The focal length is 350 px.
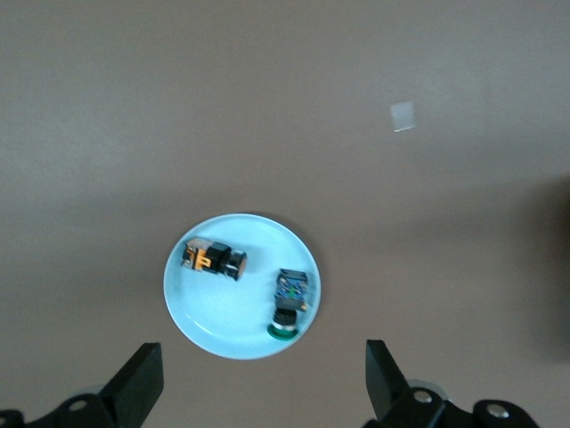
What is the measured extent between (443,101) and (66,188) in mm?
443

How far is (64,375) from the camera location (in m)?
0.448

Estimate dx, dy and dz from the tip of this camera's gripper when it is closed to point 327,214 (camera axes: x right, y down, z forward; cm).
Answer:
(5.7, -6.6, 24.6)

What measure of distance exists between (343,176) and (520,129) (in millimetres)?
210

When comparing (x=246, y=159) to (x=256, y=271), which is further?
(x=256, y=271)

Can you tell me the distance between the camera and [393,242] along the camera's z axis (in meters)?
0.419

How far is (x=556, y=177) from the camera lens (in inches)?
15.93

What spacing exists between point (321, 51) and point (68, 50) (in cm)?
27.2

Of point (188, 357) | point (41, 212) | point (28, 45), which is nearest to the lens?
point (28, 45)

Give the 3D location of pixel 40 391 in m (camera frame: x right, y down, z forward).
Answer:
(-0.327, 0.230, 0.453)

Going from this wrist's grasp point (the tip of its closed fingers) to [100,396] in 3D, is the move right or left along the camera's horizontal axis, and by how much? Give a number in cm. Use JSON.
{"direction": "left", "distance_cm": 5.1}

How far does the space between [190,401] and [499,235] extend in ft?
1.481

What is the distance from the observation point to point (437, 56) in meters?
0.374

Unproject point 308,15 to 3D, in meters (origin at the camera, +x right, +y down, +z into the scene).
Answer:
(0.022, -0.215, 0.364)

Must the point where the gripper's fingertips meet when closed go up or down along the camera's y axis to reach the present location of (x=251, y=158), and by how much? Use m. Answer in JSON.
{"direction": "up", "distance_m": 0.130}

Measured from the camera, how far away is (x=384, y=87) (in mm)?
380

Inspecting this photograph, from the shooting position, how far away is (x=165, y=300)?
430 millimetres

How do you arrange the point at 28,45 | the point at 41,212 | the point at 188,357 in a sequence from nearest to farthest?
the point at 28,45, the point at 41,212, the point at 188,357

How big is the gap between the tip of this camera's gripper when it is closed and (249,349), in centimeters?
29.1

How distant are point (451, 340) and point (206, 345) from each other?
31.5 centimetres

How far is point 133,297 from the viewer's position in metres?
0.428

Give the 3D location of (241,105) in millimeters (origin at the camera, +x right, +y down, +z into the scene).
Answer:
(-51, -124, 382)

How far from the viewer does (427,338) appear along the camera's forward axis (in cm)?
44.6

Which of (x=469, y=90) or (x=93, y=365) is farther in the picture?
(x=93, y=365)

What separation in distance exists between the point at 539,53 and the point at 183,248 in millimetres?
454

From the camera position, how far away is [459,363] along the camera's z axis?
454 millimetres

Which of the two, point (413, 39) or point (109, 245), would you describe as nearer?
point (413, 39)
